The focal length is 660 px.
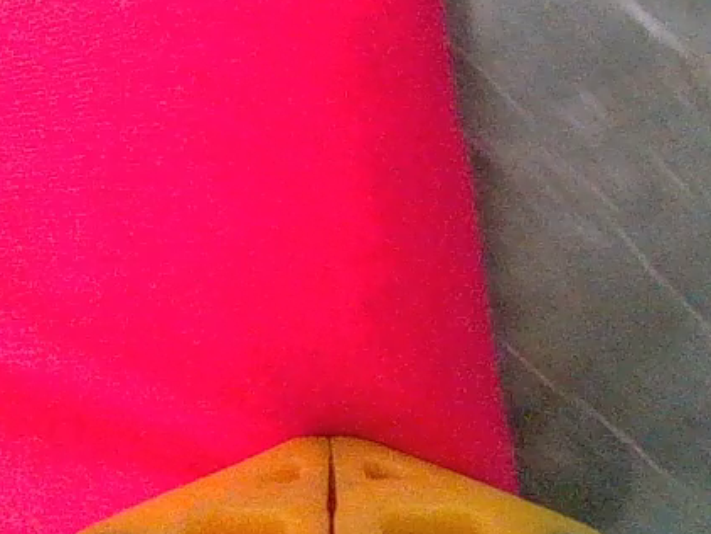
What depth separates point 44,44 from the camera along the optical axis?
0.278ft

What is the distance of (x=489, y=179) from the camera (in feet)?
0.25

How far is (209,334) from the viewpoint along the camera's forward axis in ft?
0.30

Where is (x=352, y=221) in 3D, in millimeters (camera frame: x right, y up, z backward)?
(0, 6, -81)

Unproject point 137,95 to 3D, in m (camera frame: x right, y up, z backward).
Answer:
(-0.029, 0.023, -0.085)

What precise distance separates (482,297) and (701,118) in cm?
3.1

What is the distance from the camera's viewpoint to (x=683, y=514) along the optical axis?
83 millimetres

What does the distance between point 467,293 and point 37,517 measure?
82 millimetres

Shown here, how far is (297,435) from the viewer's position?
0.09 m

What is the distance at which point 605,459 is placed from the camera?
0.08 metres

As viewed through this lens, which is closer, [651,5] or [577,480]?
[651,5]

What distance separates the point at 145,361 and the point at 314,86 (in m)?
0.05

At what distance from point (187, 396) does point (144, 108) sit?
0.04 m

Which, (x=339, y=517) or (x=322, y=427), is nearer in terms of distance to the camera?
(x=339, y=517)

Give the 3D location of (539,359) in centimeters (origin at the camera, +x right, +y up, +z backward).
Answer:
(2.2, -1.1, -8.2)

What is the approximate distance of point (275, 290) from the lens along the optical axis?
3.43 inches

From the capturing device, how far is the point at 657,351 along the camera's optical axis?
0.08 metres

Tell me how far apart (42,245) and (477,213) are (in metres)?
0.06

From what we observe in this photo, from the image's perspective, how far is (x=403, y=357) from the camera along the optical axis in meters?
0.09

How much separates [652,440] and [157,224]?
0.226 ft
